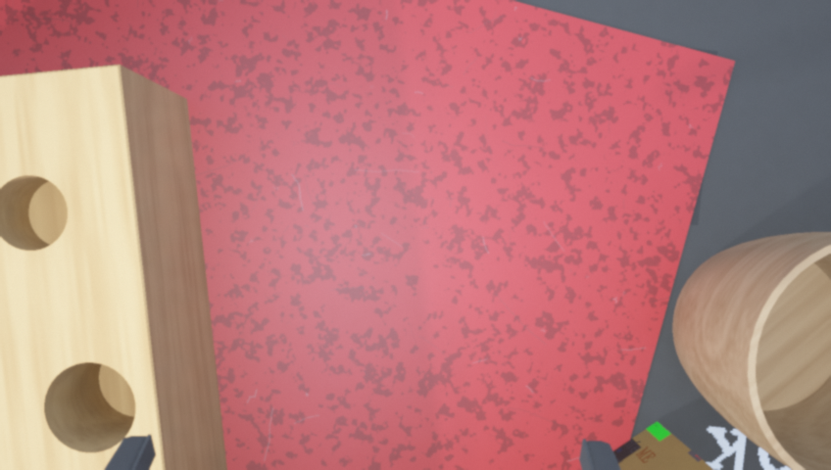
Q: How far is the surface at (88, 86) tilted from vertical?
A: 90°
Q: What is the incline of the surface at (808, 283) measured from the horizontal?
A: 0°
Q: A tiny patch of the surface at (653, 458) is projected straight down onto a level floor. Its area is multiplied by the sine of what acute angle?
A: 0°
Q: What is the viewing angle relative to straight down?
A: 2°
